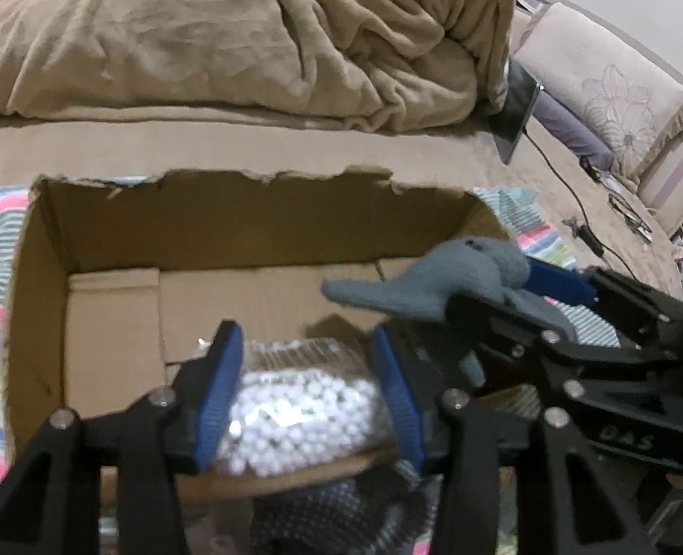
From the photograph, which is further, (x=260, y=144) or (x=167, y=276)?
(x=260, y=144)

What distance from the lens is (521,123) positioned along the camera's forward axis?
53.9 cm

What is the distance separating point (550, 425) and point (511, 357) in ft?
0.178

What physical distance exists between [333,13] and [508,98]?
1.502 feet

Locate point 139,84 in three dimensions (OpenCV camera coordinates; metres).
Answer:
(-0.201, -0.193, 0.271)

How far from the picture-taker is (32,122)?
0.772 ft

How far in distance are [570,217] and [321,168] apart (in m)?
0.479

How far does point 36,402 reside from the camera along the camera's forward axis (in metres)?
0.088

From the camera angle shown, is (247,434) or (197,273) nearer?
(247,434)

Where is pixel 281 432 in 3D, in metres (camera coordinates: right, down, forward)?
(-0.017, 0.046, 0.095)

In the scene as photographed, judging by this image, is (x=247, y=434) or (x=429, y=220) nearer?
(x=247, y=434)

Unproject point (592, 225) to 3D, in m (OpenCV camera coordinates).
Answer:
(0.504, -0.087, 0.560)

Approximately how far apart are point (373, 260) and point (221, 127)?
230mm

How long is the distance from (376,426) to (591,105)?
4.246ft

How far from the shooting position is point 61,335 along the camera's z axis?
0.129 m

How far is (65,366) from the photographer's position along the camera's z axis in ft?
0.419

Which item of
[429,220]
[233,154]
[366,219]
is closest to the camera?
[366,219]

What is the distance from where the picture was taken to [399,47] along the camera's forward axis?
377mm

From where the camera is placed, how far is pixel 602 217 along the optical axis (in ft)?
2.001

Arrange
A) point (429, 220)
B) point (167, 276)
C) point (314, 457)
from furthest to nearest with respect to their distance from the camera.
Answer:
point (429, 220) → point (167, 276) → point (314, 457)

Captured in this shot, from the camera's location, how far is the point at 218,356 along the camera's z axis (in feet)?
0.309

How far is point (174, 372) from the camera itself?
15.2 centimetres

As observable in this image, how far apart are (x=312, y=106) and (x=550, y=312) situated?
341 millimetres
